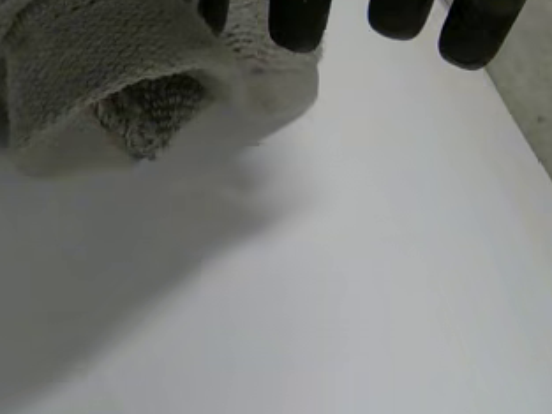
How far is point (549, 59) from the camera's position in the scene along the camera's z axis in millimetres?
603

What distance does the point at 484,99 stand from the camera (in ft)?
1.89

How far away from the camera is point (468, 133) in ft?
1.69

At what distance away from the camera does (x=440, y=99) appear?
1.647ft

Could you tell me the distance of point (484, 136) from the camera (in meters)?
0.54

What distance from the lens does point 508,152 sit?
56.5cm

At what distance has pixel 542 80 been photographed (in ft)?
2.00

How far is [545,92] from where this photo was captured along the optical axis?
0.61m

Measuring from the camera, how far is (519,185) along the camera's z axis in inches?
21.55
